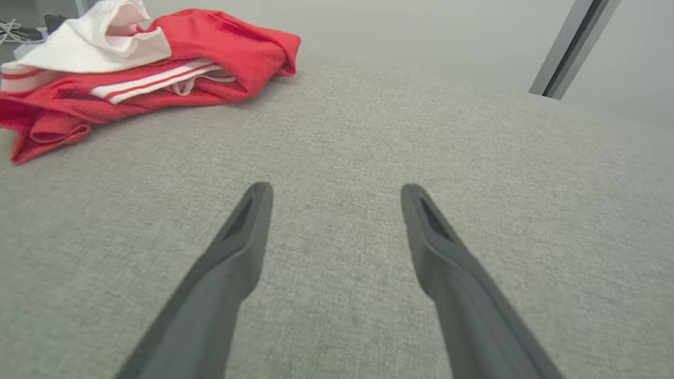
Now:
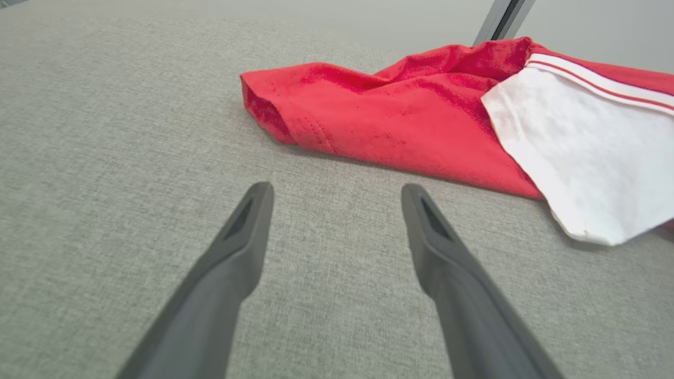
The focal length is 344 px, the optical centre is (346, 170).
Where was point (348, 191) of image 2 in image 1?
hidden
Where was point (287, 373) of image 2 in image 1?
out of view
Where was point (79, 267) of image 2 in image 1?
hidden
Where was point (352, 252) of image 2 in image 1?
hidden
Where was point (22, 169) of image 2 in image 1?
[151, 206]
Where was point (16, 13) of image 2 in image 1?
hidden
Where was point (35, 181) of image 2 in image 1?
[163, 218]
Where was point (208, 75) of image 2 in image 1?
[298, 115]
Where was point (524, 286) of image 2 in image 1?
[631, 335]
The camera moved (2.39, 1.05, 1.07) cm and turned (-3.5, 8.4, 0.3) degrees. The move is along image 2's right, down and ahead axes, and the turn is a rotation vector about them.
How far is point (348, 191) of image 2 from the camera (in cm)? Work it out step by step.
Same point in image 1: hidden, so can't triangulate
Depth by eye: about 19.7 cm
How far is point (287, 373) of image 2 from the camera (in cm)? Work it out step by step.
Same point in image 1: out of view, so can't triangulate
Depth by eye: about 12.9 cm
